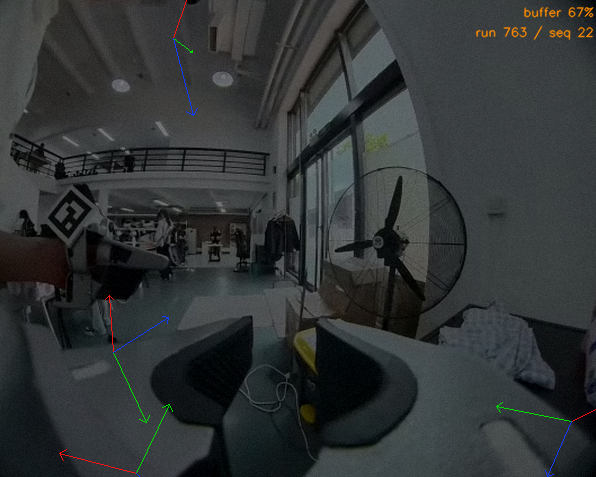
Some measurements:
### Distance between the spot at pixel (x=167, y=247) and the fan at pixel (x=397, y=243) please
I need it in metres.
The distance is about 3.89 metres.

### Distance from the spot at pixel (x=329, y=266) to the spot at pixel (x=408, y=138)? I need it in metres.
Best guess: 1.36 metres.

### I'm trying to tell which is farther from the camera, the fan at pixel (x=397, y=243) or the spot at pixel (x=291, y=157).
Looks like the spot at pixel (x=291, y=157).

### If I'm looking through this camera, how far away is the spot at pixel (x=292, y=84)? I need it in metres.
It's roughly 2.97 metres from the lens.

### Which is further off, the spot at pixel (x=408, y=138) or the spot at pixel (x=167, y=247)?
That's the spot at pixel (x=167, y=247).

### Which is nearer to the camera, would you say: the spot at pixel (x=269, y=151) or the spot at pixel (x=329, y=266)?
The spot at pixel (x=329, y=266) is in front.

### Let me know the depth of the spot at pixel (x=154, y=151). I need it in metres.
Around 3.54 metres.

